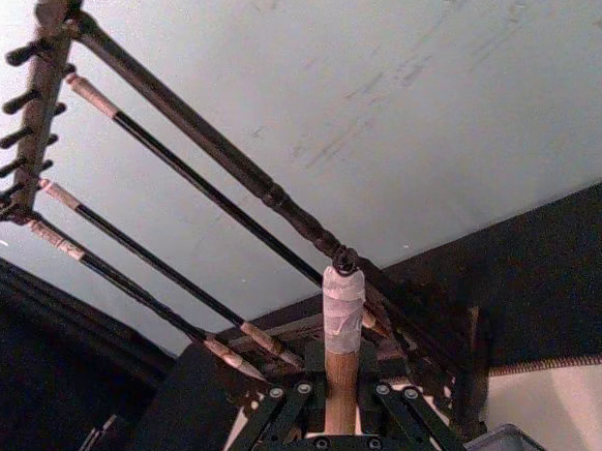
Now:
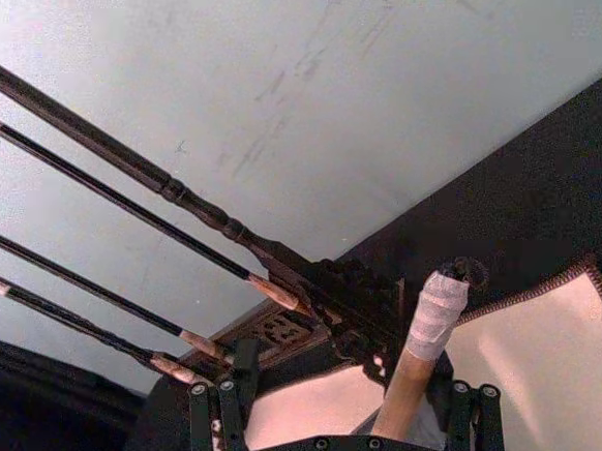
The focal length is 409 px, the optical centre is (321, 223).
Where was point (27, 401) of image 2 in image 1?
[68, 344]
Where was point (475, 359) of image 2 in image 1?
[556, 412]
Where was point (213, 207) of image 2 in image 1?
[311, 218]
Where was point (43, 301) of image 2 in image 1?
[112, 270]
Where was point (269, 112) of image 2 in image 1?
[358, 111]
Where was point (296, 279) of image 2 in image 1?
[378, 299]
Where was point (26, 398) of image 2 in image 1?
[68, 341]
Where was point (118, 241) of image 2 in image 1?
[177, 212]
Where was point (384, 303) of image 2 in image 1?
[458, 331]
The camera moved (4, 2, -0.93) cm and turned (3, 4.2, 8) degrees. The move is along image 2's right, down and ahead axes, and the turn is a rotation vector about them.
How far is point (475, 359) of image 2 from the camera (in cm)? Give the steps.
Same point in image 1: (556, 412)
Lens distortion: small
Corrected for the turn = (556, 412) rotated by (-3, -4.2, -8) degrees = (547, 398)
Parallax in x = 547 - 475 = 72 px
Pixels from centre = 547 - 321 = 226 px
Depth = (focal length · move right - pixels from centre · move ahead) / parallax = (409 · 4 - 226 · (-0.93)) / 72 = (1636 - (-210.18)) / 72 = 1846.18 / 72 = 25.6 cm
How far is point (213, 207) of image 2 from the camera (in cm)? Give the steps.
Same point in image 1: (311, 218)
Lens distortion: small
Corrected for the turn = (311, 218) rotated by (-3, -4.2, -8) degrees = (282, 243)
Parallax in x = 282 - 213 = 69 px
Pixels from centre = 282 - 321 = -39 px
Depth = (focal length · move right - pixels from centre · move ahead) / parallax = (409 · 4 - (-39) · (-0.93)) / 69 = (1636 - 36.27) / 69 = 1599.73 / 69 = 23.2 cm
